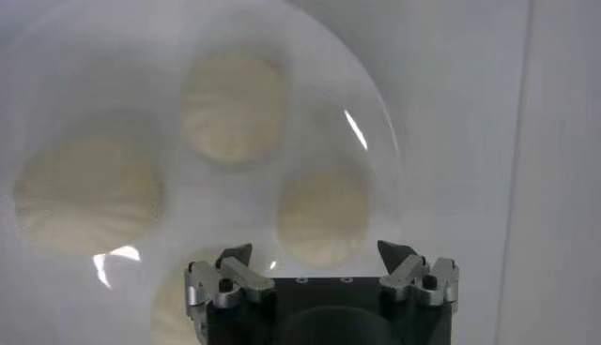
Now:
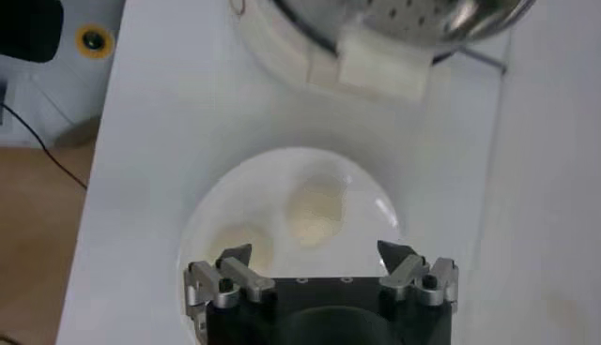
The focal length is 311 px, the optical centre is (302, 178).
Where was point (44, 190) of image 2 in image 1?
out of view
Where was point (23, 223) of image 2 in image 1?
out of view
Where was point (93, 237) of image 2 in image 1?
out of view
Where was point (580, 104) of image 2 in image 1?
out of view
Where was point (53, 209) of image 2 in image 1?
out of view
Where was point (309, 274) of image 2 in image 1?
[242, 218]
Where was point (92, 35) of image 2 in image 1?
out of view
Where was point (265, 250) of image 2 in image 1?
[150, 182]
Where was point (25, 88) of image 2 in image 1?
out of view
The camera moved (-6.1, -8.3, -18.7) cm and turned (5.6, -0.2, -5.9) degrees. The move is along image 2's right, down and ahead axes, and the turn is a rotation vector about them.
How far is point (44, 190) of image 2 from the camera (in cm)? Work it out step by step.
In image 1: out of view, so can't triangulate
Depth by eye ≈ 99.4 cm
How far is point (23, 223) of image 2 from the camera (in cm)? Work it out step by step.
In image 1: out of view, so can't triangulate
Depth by eye ≈ 98.1 cm
